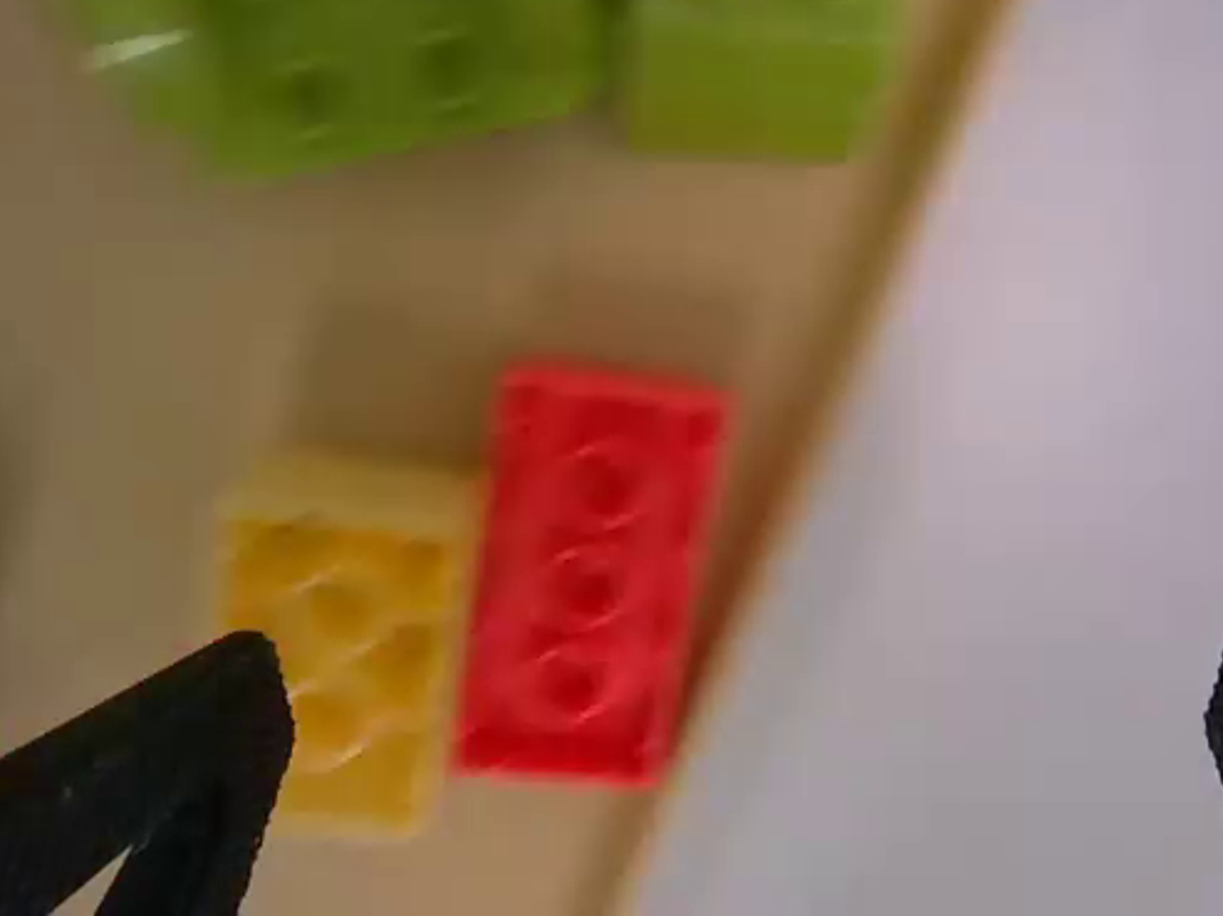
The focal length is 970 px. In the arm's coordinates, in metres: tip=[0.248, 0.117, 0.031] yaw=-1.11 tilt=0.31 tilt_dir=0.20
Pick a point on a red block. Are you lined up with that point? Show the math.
Red block: at (595, 568)
Where the gripper would land: (723, 497)
Error right in the image: about -0.021 m
Error up in the image: about -0.010 m
Image right, in the arm's axes = (cos(yaw), sin(yaw)) = (cos(-1.11), sin(-1.11)) = (0.445, -0.896)
Image up, in the arm's axes = (-sin(yaw), cos(yaw)) = (0.896, 0.445)
Move = error right * image right + error up * image up = -0.021 * (0.445, -0.896) + (-0.010) * (0.896, 0.445) = (-0.018, 0.014) m
New position = tip + move = (0.248, 0.117) + (-0.018, 0.014) = (0.230, 0.131) m
Distance to move = sqrt((-0.018)^2 + 0.014^2) = 0.023 m
Lined up (within 0.02 m)? 0.023 >= 0.02, so no
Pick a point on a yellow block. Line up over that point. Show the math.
Yellow block: at (345, 657)
Where the gripper would land: (723, 497)
Error right in the image: about -0.054 m
Error up in the image: about -0.016 m
Image right, in the arm's axes = (cos(yaw), sin(yaw)) = (cos(-1.11), sin(-1.11)) = (0.445, -0.896)
Image up, in the arm's axes = (-sin(yaw), cos(yaw)) = (0.896, 0.445)
Move = error right * image right + error up * image up = -0.054 * (0.445, -0.896) + (-0.016) * (0.896, 0.445) = (-0.038, 0.041) m
New position = tip + move = (0.248, 0.117) + (-0.038, 0.041) = (0.210, 0.158) m
Distance to move = sqrt((-0.038)^2 + 0.041^2) = 0.056 m
Lined up before moving (within 0.02 m)? 0.056 >= 0.02, so no
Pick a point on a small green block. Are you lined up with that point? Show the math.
Small green block: at (766, 28)
Where the gripper would land: (723, 497)
Error right in the image: about 0.005 m
Error up in the image: about 0.068 m
Image right, in the arm's axes = (cos(yaw), sin(yaw)) = (cos(-1.11), sin(-1.11)) = (0.445, -0.896)
Image up, in the arm's axes = (-sin(yaw), cos(yaw)) = (0.896, 0.445)
Move = error right * image right + error up * image up = 0.005 * (0.445, -0.896) + 0.068 * (0.896, 0.445) = (0.063, 0.026) m
New position = tip + move = (0.248, 0.117) + (0.063, 0.026) = (0.311, 0.143) m
Distance to move = sqrt(0.063^2 + 0.026^2) = 0.068 m
Lined up (within 0.02 m)? 0.068 >= 0.02, so no
